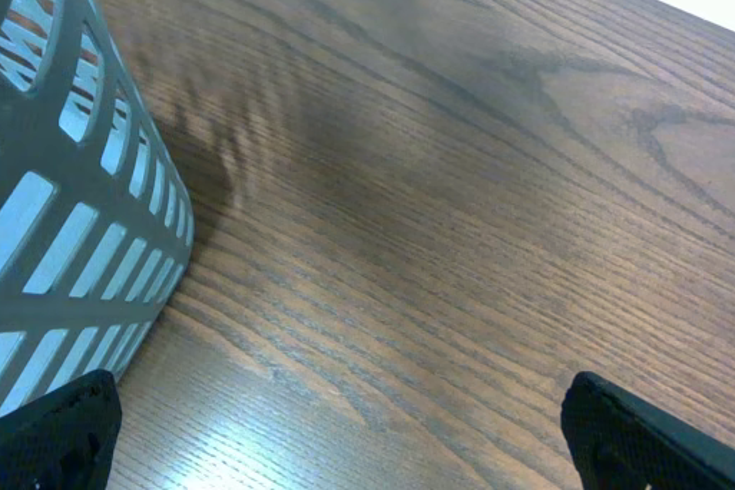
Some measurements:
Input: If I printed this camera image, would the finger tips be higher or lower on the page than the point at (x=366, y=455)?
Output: Higher.
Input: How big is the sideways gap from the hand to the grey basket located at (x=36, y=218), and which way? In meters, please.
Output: Left: 0.064 metres.
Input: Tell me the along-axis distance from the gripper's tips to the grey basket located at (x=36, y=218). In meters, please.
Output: About 0.019 metres.
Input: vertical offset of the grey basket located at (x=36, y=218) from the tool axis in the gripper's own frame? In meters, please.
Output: Up: 0.032 metres.
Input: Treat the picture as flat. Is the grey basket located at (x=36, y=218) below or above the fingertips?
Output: Above.
